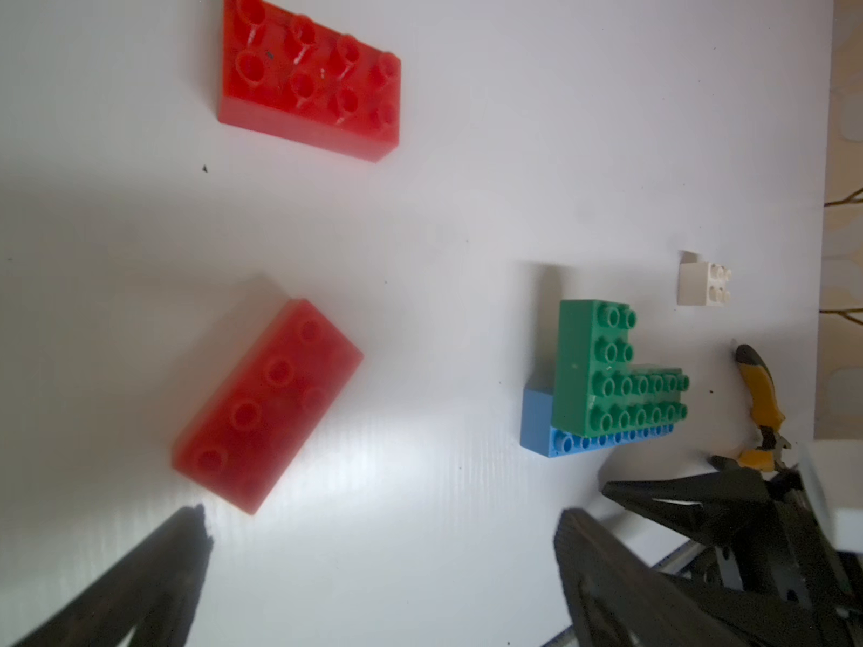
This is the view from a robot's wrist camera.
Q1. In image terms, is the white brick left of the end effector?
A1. No.

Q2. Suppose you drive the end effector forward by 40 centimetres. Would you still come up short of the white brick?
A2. No.

